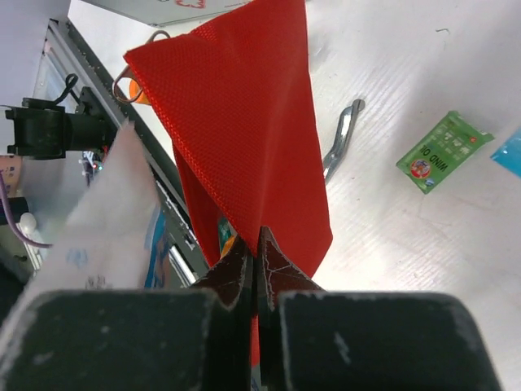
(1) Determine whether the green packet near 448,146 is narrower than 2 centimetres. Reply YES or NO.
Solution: NO
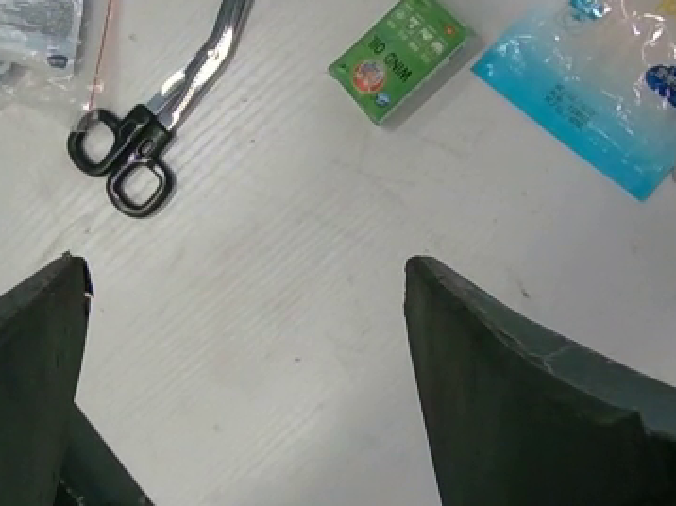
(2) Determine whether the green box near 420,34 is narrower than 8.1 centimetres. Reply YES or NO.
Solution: YES
